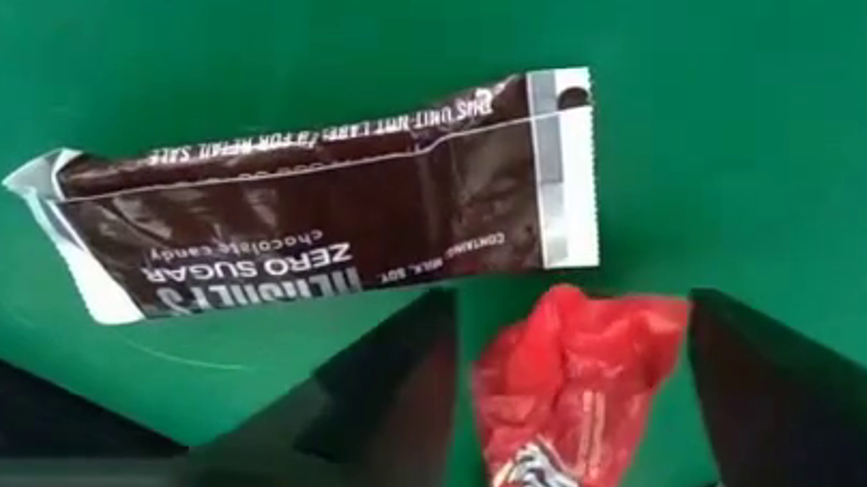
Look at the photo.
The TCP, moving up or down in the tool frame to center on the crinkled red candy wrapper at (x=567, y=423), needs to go 0.5 inches down.
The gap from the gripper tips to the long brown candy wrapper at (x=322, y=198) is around 1.7 inches.
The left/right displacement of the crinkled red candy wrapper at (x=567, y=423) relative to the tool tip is 0.1 inches to the left.
